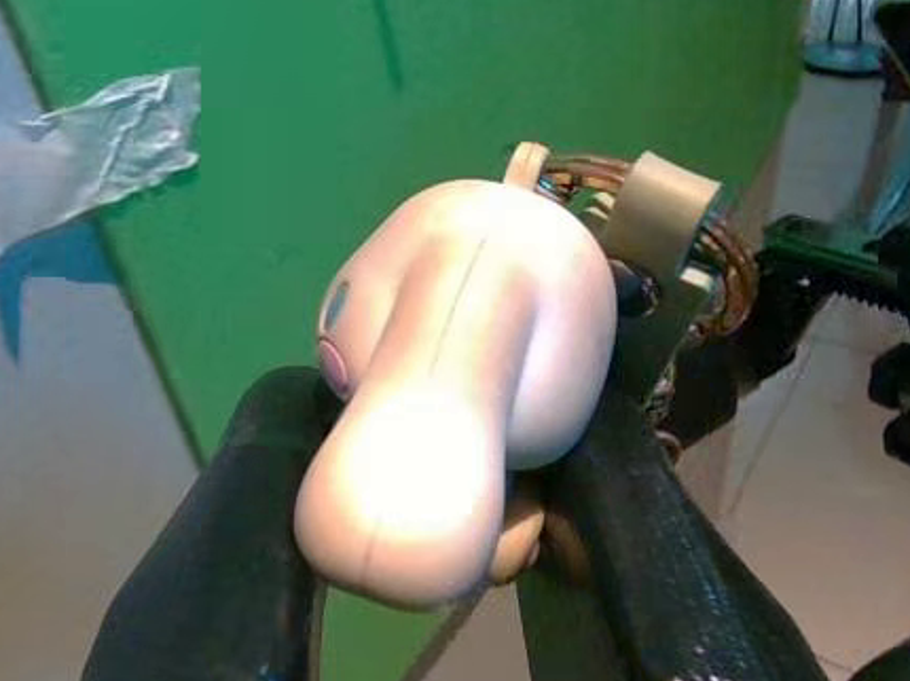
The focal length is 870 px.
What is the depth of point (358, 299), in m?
0.079
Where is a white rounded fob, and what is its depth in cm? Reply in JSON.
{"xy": [453, 381], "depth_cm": 6.8}
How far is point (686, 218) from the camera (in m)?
0.082
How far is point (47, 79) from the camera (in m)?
0.183
